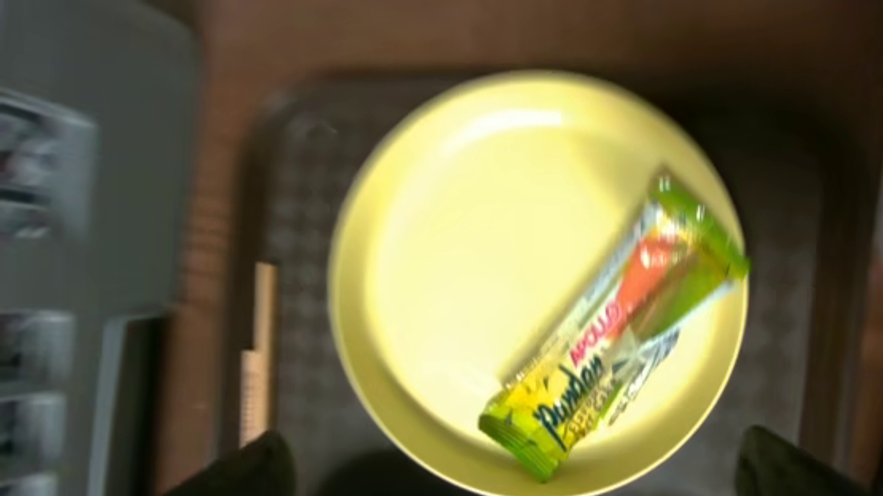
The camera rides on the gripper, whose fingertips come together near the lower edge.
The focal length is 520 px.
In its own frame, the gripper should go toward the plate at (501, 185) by 0 centimeters left and 1 centimeter up.
